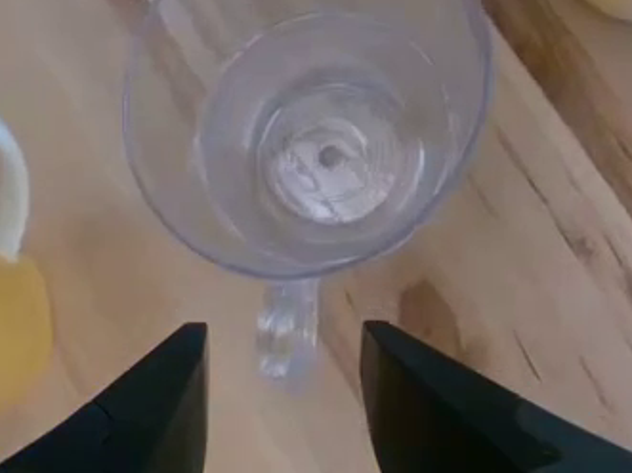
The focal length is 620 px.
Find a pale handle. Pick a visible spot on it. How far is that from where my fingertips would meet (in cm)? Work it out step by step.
Where the fingertips would meet: at (294, 346), depth ≈ 10.9 cm
Pale handle: at (287, 327), depth ≈ 19.9 cm
Forward = object depth − fingertip depth = 19.9 − 10.9 = 9.0 cm
Right of the fingertips ≈ 0.7 cm
Down from the fingertips ≈ 0.9 cm
Distance = √(forward² + right² + down²) = √(9.0² + 0.7² + 0.9²) = 9.1 cm
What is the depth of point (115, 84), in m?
0.219
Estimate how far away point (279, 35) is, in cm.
20.5
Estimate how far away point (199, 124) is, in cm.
21.0
